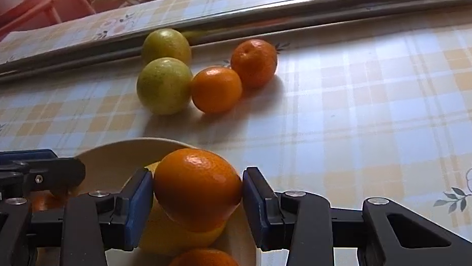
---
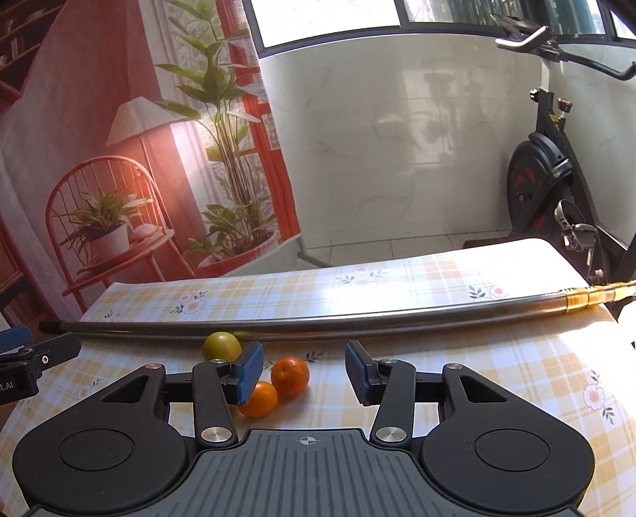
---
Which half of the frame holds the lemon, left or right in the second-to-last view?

Left

